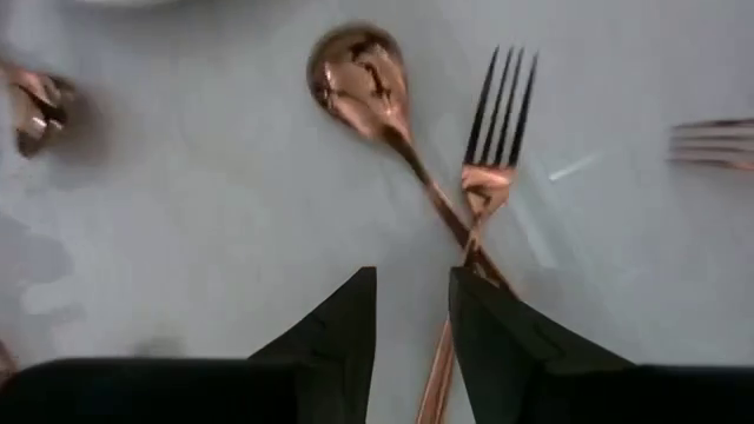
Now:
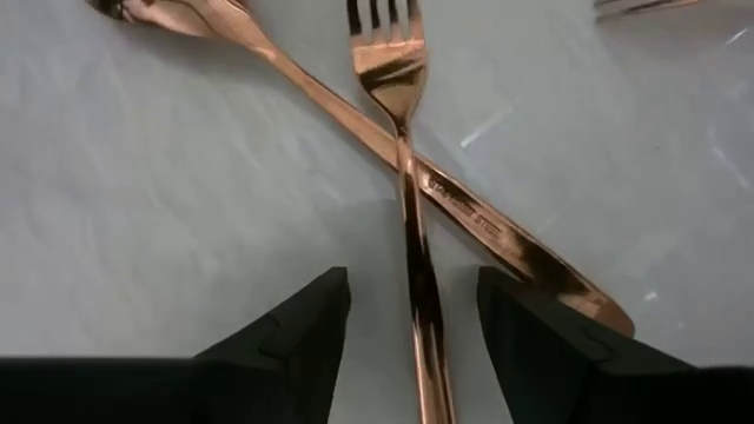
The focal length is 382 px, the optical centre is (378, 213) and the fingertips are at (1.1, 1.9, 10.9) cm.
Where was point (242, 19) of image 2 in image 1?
[401, 131]
